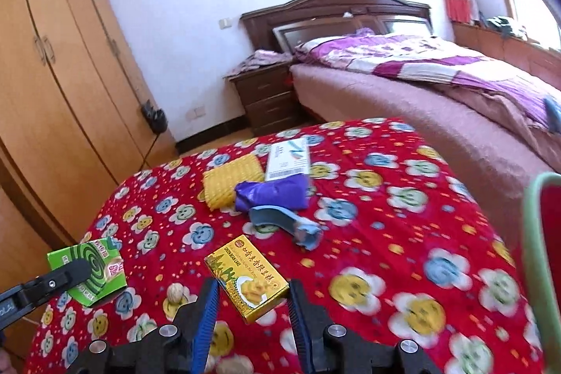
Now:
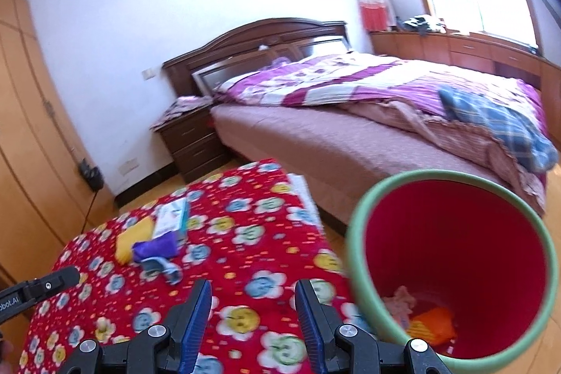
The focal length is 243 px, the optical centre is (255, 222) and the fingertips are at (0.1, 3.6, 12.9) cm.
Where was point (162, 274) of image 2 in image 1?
[287, 232]
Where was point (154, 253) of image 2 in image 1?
[272, 200]
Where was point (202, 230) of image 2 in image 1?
[336, 181]
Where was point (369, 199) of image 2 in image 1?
[534, 194]
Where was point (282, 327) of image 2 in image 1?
[471, 329]
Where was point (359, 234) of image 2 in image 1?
[538, 229]
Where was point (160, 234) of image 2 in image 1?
[281, 177]
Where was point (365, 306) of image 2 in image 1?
[543, 311]
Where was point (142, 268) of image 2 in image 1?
[246, 219]
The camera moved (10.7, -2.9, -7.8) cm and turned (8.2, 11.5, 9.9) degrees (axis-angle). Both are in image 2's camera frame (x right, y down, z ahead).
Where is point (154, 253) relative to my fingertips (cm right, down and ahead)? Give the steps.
Same point in image 1: (272, 200)
Lens distortion: too large to triangulate
Depth by eye ≈ 31.2 cm
Right of the camera ≈ -13.8 cm
Down from the camera ≈ 4.3 cm
From the fingertips = (right, down, depth) - fingertips = (-13.8, 4.3, 31.2) - (0.1, 3.6, 12.9) = (-13.9, 0.7, 18.3) cm
Between the fingers? no
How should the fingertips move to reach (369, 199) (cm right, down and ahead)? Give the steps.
Same point in image 1: (534, 194)
Lens distortion: too large to triangulate
Depth by eye ≈ 23.4 cm
Right of the camera ≈ 11.9 cm
Down from the camera ≈ -2.4 cm
From the fingertips = (right, down, depth) - fingertips = (11.9, -2.4, 23.4) - (0.1, 3.6, 12.9) = (11.8, -6.0, 10.5) cm
Between the fingers? no
